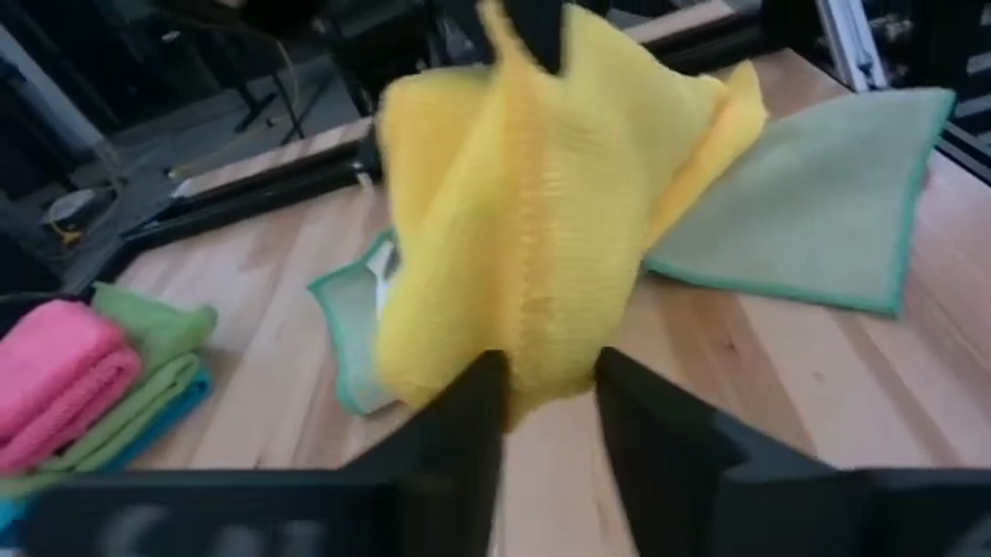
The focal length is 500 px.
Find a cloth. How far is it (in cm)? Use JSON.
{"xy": [569, 160], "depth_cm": 9.8}
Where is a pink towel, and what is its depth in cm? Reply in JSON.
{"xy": [70, 364], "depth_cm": 29.7}
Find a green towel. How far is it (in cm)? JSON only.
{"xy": [793, 232], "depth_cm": 28.0}
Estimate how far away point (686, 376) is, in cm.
24.2
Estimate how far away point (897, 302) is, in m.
0.23
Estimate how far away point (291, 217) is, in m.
0.53
